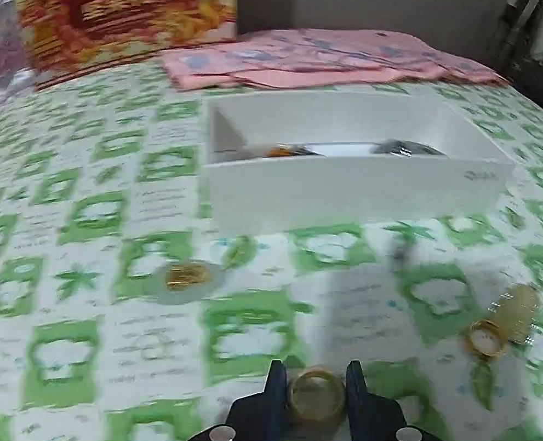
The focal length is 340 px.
distance from camera to the pink folded cloth near x=315, y=57?
42.9 cm
What's the depth to the white box near x=354, y=188?
17.1 cm
camera to the spot at x=186, y=72 distance pls
38.1 cm
the depth at the green-patterned tablecloth near x=41, y=298?
14.9 cm
What distance separates the pink folded cloth near x=315, y=57 from the green-patterned tablecloth near x=41, y=298?
42.5 cm
Find the distance between the spot at x=231, y=271 and the camera.
16.2 cm
Estimate the camera's range to the spot at x=138, y=265.
16.5 cm
